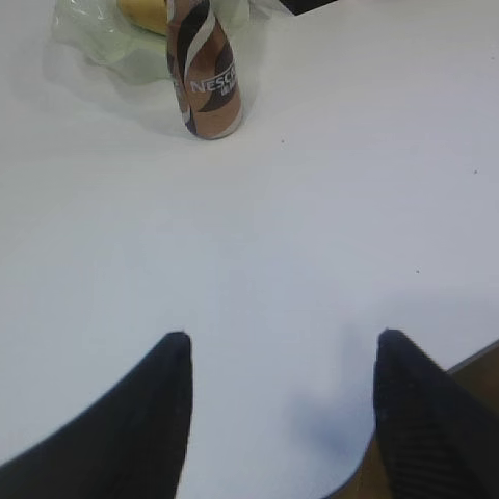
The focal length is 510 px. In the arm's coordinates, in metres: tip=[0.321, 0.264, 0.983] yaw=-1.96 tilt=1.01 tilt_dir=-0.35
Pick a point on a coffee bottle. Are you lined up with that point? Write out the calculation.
Coffee bottle: pixel (200, 56)
Going straight down, the gripper lands: below the picture
Gap right in the picture ≈ -0.072 m
Gap up in the picture ≈ 0.316 m
Picture right, in the arm's axes = (cos(yaw), sin(yaw)) = (cos(-1.96), sin(-1.96)) = (-0.379, -0.925)
Picture up, in the arm's axes = (-sin(yaw), cos(yaw)) = (0.925, -0.379)
Move = gap right * picture right + gap up * picture up = -0.072 * (-0.379, -0.925) + 0.316 * (0.925, -0.379) = (0.320, -0.053) m
Goal = tip + move = (0.321, 0.264) + (0.320, -0.053) = (0.641, 0.211) m
Length of the move = sqrt(0.320^2 + (-0.053)^2) = 0.324 m
Lined up (within 0.02 m)? 0.324 >= 0.02, so no
